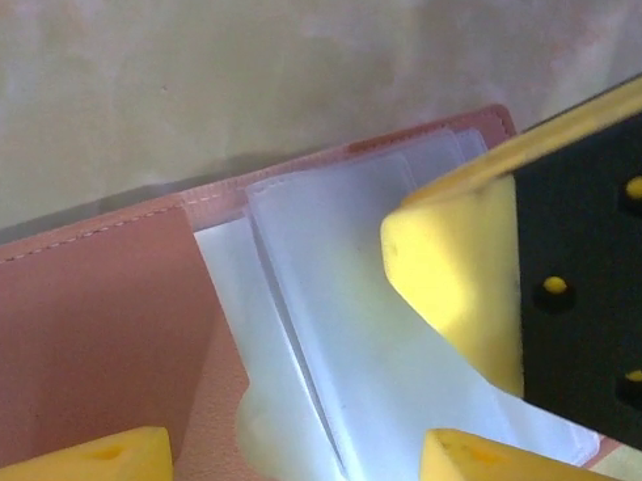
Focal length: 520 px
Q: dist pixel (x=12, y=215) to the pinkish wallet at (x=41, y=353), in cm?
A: About 2.6 cm.
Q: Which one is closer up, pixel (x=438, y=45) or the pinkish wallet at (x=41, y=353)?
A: The pinkish wallet at (x=41, y=353).
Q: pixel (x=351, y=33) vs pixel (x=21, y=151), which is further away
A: Pixel (x=351, y=33).
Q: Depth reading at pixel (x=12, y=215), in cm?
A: About 9.3 cm.
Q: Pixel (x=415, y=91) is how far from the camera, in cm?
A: About 14.4 cm.
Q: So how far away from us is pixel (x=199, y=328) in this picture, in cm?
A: About 10.6 cm.
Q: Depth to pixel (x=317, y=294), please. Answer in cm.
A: About 11.8 cm.
